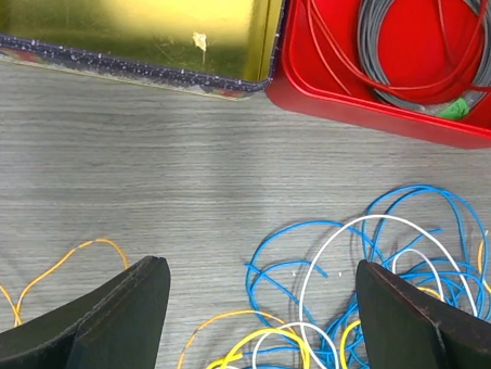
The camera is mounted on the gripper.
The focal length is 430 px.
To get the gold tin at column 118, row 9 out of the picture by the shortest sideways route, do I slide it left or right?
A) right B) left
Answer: B) left
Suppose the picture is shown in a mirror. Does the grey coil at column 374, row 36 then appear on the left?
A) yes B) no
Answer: A) yes
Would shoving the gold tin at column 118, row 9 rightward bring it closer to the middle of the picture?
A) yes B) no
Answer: A) yes
